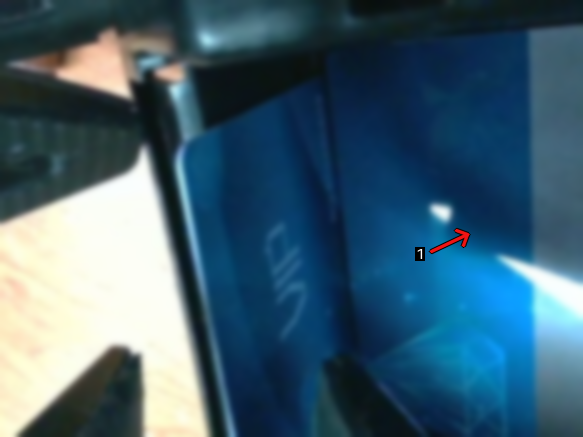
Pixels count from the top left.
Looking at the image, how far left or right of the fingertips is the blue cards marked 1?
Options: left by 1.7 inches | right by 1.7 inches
right by 1.7 inches
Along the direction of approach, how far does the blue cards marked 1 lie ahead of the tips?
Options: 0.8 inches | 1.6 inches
0.8 inches
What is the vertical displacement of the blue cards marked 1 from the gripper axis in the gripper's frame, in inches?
up by 0.5 inches
